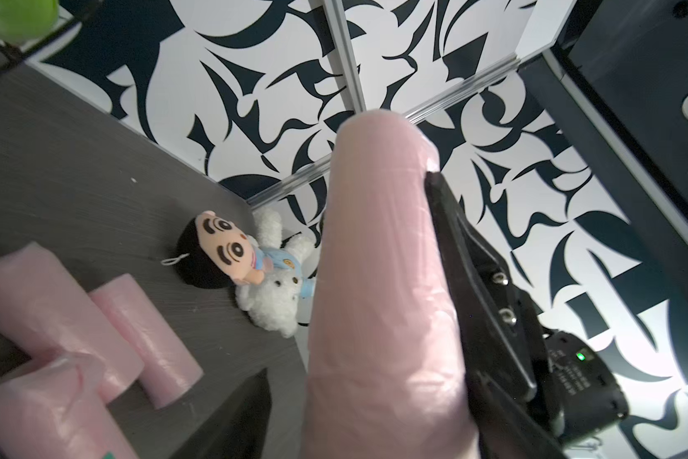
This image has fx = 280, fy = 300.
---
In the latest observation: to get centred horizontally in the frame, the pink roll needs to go right.
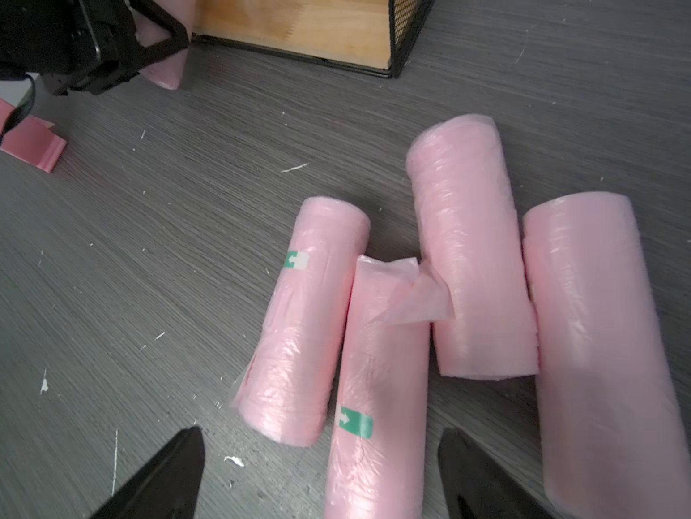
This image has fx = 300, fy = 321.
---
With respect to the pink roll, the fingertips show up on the left side of the frame.
